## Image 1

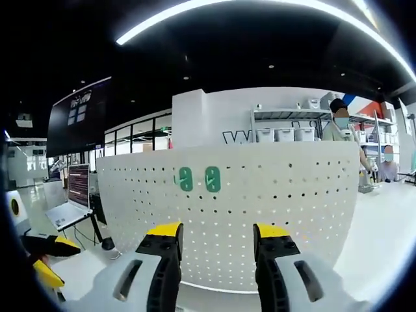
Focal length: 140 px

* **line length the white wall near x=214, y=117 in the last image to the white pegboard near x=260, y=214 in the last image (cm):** 274
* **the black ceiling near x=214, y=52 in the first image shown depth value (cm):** 177
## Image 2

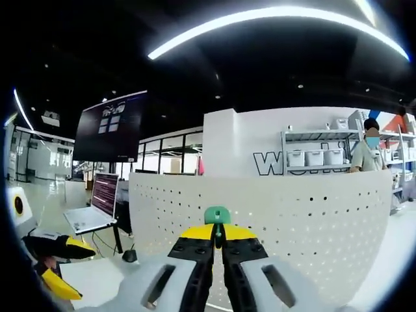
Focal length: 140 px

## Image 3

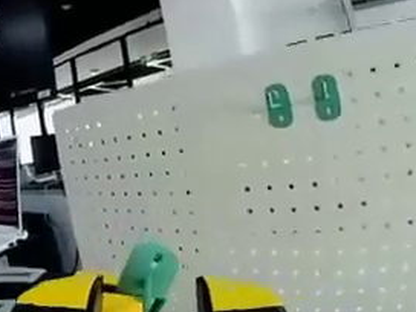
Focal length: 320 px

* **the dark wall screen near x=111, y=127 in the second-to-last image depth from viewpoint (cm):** 53
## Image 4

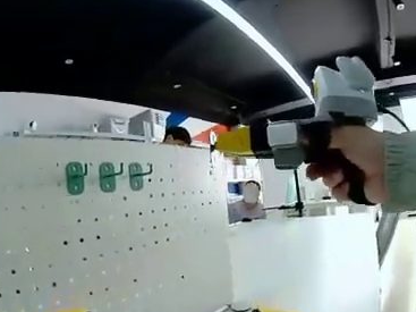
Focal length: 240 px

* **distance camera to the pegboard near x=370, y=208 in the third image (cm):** 30
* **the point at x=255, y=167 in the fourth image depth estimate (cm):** 510
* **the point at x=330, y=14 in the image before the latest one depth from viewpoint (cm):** 242
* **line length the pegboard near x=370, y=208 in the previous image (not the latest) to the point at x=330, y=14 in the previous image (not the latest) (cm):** 260
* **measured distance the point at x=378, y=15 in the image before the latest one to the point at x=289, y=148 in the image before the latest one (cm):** 262
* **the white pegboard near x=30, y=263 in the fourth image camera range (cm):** 20
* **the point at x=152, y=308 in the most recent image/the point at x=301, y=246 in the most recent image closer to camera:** point at x=152, y=308 in the most recent image
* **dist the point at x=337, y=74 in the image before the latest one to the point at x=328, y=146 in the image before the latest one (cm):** 7
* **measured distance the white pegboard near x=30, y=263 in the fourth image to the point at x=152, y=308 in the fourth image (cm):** 22
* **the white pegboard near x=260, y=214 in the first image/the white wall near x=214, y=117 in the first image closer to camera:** white pegboard
